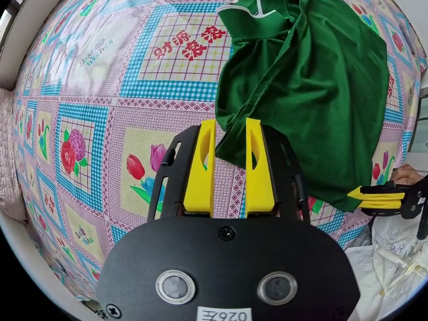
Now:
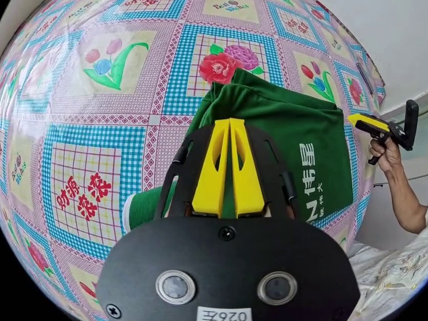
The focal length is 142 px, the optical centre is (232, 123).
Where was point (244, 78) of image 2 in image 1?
moved
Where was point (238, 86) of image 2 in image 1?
moved
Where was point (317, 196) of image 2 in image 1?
hidden
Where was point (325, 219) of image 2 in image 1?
hidden
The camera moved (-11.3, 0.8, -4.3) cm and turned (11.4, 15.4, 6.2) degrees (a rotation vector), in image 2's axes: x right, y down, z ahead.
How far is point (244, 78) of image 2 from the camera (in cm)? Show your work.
Match in image 1: it moved, so can't triangulate
Estimated depth: about 24.0 cm
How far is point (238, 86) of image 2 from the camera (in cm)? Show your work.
Match in image 1: it moved, so can't triangulate
Estimated depth: about 21.9 cm
